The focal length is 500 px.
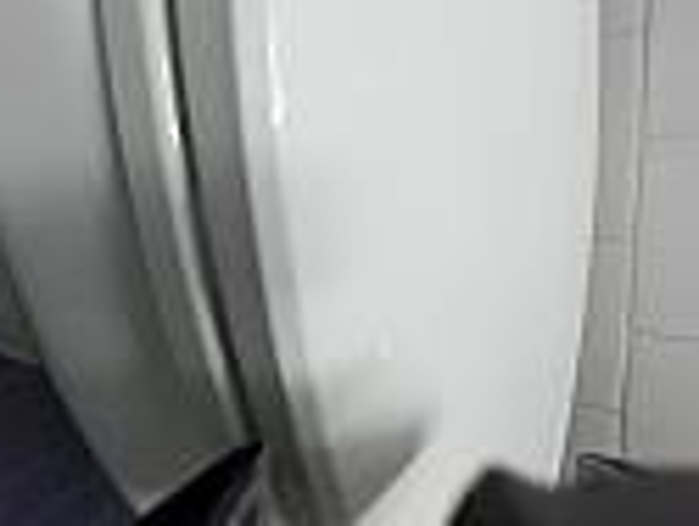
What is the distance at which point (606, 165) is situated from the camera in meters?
0.432

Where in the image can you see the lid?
(422,209)

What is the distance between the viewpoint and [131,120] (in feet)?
0.342

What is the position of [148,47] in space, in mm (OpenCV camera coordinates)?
(-40, -43, 99)

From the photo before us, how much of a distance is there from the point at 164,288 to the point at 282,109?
48 mm

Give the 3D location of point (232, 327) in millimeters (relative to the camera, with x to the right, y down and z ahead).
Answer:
(-26, 14, 111)

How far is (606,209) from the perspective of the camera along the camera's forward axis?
1.441 ft

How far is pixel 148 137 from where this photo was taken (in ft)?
0.339

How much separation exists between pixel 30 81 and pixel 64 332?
66mm

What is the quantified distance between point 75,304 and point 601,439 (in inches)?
19.41

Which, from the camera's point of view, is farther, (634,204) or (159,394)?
(634,204)

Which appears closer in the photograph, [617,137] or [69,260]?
[69,260]

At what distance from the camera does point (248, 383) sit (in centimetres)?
11.3

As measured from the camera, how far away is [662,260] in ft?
1.388

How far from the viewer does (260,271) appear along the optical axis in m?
0.102

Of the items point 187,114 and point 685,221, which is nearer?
point 187,114

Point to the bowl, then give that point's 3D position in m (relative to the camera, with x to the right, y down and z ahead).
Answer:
(41,209), at (-0.079, -0.014, 0.124)

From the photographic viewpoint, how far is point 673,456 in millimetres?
449

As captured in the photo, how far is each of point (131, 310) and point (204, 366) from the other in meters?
0.027
